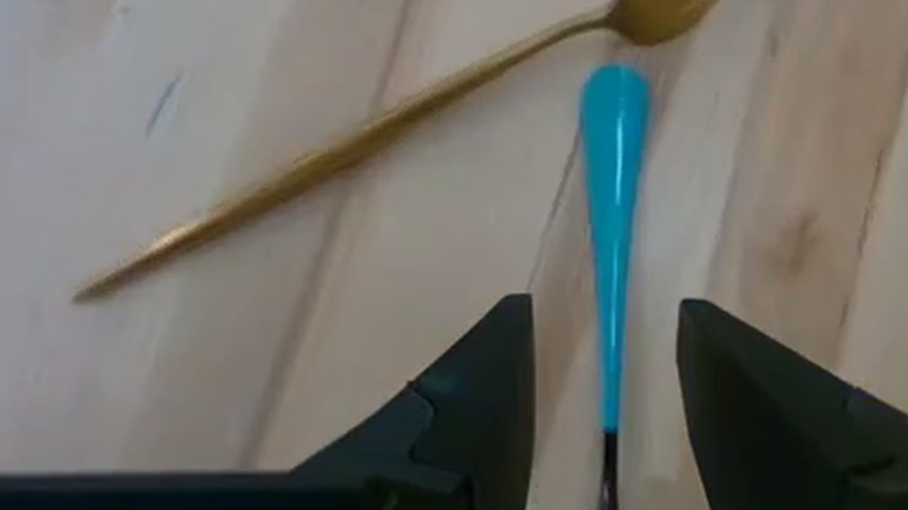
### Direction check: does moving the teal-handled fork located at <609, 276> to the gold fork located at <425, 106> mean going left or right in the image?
left

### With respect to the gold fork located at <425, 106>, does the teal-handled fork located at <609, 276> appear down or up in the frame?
down

